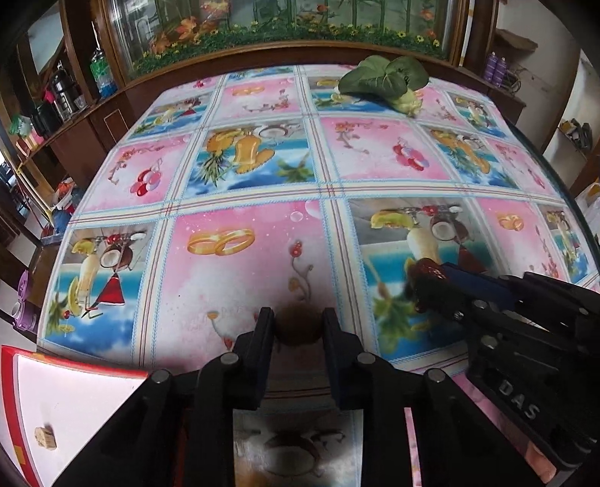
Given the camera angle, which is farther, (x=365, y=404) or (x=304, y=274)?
(x=304, y=274)

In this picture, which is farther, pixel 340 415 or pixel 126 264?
pixel 126 264

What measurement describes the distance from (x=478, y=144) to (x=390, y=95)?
0.507 ft

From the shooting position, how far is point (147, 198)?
198 mm

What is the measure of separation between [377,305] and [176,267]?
0.468ft

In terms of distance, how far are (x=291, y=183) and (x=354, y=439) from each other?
0.194 meters

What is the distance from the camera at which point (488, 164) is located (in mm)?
230

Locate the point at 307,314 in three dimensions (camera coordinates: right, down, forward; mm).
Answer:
(5, 40, 127)

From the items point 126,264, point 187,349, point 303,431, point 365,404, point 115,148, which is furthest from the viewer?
point 115,148

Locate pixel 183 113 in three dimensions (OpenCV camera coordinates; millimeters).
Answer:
(-186, -212, 302)

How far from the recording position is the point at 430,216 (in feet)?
0.578

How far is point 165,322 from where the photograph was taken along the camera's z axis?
0.438ft

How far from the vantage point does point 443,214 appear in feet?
0.583

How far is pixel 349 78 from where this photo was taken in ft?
0.896

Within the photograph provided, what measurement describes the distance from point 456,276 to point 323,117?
0.798ft

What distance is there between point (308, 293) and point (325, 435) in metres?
0.089

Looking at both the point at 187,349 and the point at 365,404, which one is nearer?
the point at 365,404

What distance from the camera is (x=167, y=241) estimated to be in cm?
16.9

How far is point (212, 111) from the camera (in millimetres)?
295

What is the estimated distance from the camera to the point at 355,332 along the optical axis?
130mm

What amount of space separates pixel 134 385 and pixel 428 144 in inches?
14.22

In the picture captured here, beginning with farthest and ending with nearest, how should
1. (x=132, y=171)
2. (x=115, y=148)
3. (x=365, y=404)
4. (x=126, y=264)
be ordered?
(x=115, y=148)
(x=132, y=171)
(x=126, y=264)
(x=365, y=404)

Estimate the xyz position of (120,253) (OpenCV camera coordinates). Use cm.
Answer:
(-15.7, 0.6, 16.2)
